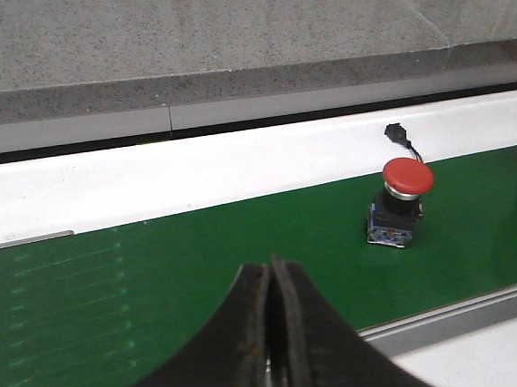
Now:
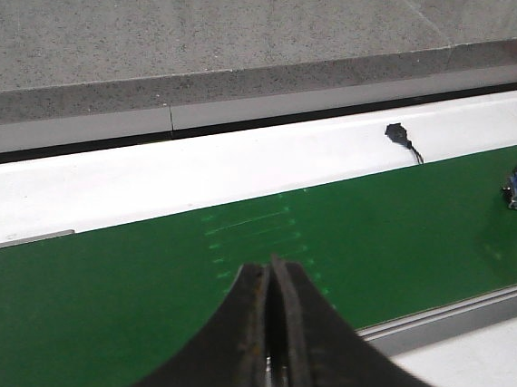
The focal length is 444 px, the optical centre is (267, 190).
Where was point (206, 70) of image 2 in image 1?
[205, 70]
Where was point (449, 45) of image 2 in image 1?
[448, 45]
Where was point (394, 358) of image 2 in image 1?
[394, 359]
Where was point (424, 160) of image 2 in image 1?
[424, 160]
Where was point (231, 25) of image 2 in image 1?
[230, 25]
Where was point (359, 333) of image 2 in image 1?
[360, 333]
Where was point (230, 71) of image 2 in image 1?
[229, 71]
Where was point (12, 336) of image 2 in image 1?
[11, 337]
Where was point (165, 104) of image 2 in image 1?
[164, 104]
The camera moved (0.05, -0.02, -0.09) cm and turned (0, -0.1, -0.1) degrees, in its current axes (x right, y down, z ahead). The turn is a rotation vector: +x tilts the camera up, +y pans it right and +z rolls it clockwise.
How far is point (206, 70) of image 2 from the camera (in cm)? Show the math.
Match in image 1: (205, 70)
Lens distortion: small
Corrected for the turn = (205, 70) rotated by (0, 0.1, 0.1) degrees = (206, 70)
Disparity in x = 206 − 206 = 0 px, too small to triangulate
Depth ≈ 51.1 cm
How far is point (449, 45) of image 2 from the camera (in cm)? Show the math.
Match in image 1: (448, 45)
Lens distortion: small
Corrected for the turn = (448, 45) rotated by (0, 0.1, 0.1) degrees = (449, 45)
Disparity in x = 449 − 449 = 0 px, too small to triangulate
Depth ≈ 58.2 cm
